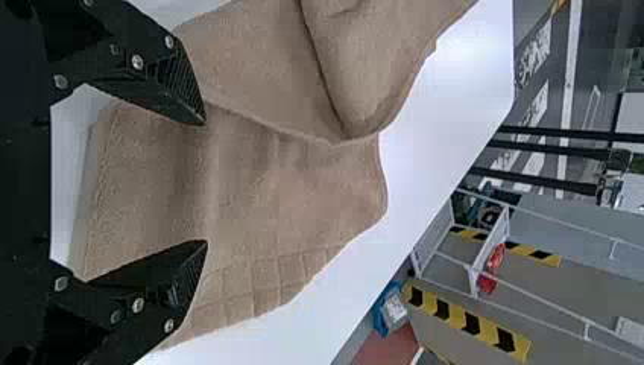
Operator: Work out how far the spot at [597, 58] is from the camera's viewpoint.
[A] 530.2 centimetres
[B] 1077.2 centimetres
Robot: A
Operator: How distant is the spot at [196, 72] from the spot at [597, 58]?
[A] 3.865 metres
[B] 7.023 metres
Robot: B
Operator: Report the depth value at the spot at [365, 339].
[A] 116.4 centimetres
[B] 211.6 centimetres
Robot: B
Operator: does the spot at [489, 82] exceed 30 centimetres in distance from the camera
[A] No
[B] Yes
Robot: B
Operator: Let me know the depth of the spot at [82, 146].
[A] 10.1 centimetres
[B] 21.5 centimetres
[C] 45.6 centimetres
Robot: B
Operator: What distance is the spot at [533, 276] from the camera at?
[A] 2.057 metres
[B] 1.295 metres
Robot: A
